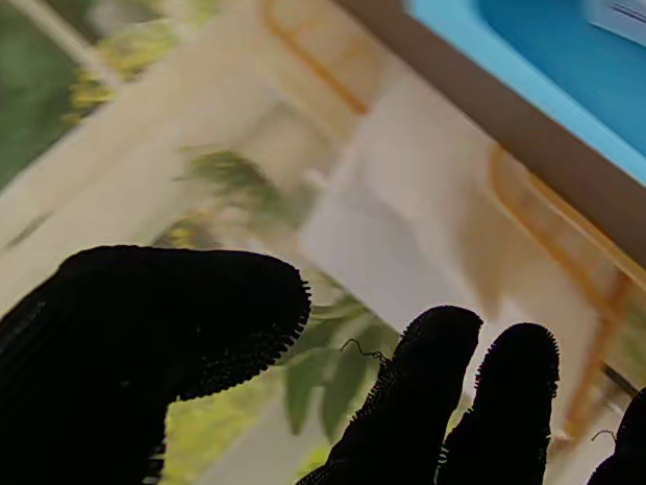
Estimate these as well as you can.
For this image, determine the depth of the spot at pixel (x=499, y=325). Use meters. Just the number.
0.504
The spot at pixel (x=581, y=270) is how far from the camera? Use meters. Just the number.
0.521
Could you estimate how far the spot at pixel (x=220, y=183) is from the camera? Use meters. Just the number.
0.546
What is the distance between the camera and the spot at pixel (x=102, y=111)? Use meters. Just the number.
0.579
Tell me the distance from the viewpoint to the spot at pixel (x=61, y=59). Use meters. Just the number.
0.597
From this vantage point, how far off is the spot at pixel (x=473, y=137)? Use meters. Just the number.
0.552
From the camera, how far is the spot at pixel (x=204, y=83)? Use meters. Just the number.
0.577
